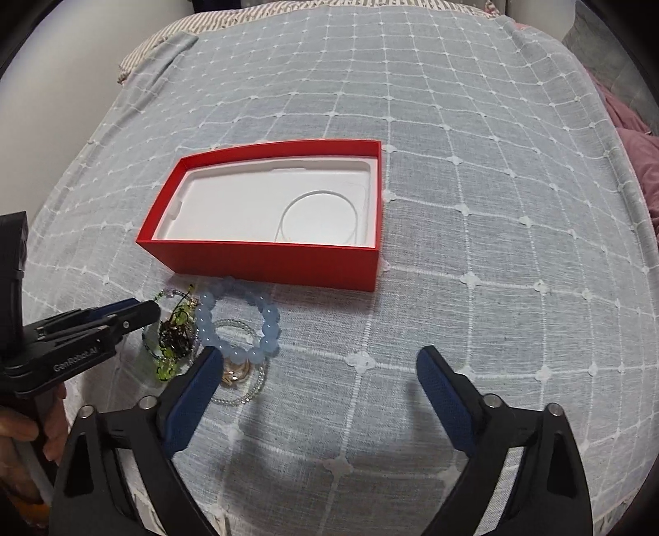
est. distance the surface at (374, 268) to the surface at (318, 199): 7.1 cm
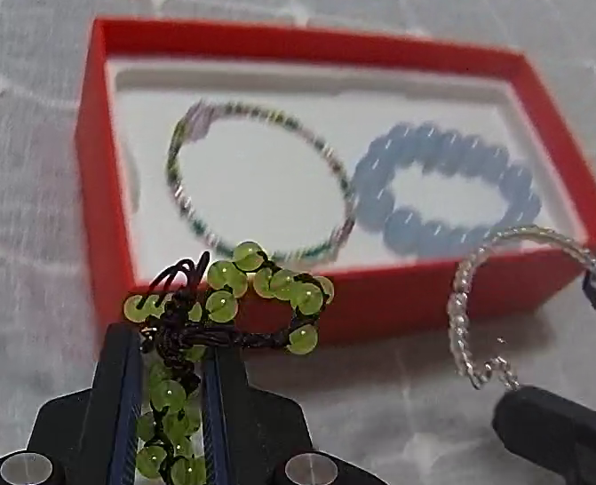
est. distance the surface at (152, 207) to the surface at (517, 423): 12.8 cm
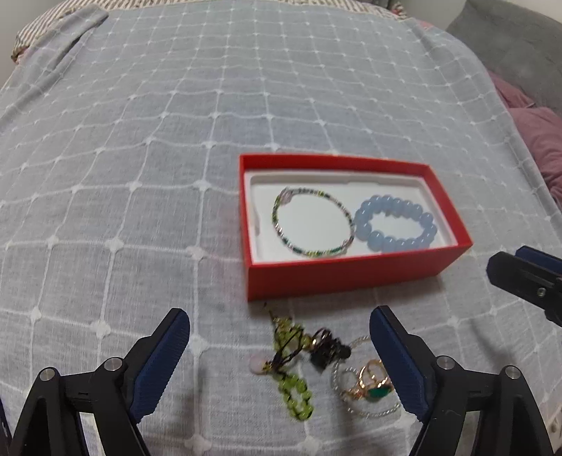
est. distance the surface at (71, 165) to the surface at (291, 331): 30.1 cm
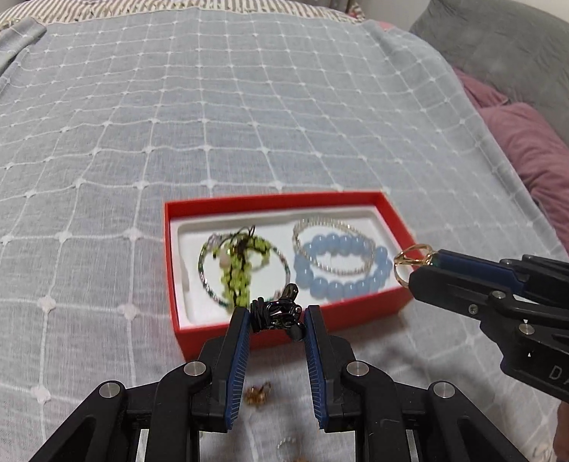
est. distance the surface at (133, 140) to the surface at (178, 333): 26.3 cm
